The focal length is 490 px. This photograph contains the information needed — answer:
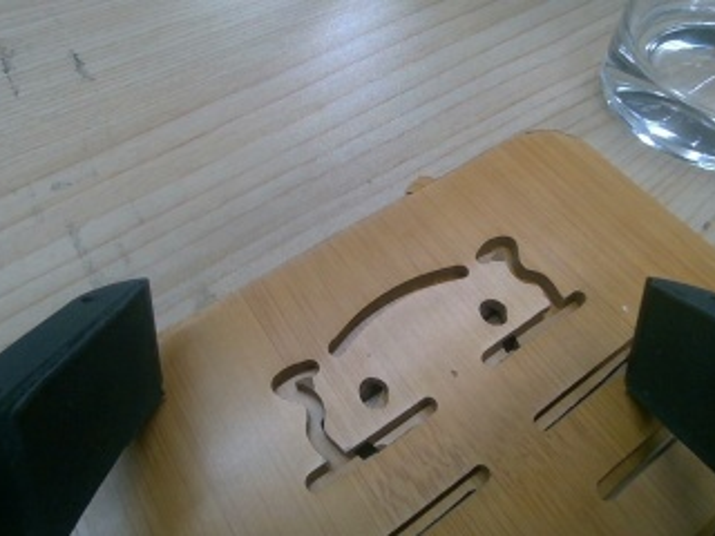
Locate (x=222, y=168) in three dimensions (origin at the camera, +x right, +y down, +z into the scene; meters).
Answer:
(-0.038, -0.028, 0.135)

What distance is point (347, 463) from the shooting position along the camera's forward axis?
0.300ft

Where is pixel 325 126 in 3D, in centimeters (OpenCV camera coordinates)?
(-1.0, -4.2, 14.4)

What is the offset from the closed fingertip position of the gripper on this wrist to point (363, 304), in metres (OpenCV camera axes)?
(-0.005, 0.001, -0.006)

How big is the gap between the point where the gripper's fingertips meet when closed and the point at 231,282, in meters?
0.037

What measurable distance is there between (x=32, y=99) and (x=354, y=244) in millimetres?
115

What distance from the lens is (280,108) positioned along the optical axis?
14.8 centimetres

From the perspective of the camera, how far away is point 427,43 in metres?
0.165

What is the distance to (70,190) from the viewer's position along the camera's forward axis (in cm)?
13.0

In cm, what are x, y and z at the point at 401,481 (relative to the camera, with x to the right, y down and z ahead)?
(0.8, 3.9, 9.0)

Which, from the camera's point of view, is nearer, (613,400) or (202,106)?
(613,400)

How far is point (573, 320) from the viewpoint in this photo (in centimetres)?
10.6

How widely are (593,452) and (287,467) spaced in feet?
0.189

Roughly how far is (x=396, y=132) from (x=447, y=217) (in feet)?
0.123

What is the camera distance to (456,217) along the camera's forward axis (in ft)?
0.394

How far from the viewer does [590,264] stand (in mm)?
113

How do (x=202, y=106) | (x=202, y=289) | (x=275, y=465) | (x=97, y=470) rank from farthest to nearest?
(x=202, y=106)
(x=202, y=289)
(x=275, y=465)
(x=97, y=470)

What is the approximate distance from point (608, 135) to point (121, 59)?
0.511 ft

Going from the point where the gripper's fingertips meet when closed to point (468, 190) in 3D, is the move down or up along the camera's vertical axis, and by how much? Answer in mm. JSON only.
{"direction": "up", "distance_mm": 27}

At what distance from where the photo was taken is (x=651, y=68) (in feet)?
0.468

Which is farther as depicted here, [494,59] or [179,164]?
[494,59]

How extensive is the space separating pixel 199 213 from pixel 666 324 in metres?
0.106

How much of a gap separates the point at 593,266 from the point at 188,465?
9.6cm

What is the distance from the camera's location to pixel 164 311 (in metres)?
0.113

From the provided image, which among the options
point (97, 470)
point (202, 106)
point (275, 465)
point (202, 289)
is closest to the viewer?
point (97, 470)

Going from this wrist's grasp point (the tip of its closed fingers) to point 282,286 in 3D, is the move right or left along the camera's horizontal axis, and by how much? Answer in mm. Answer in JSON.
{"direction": "left", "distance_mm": 23}
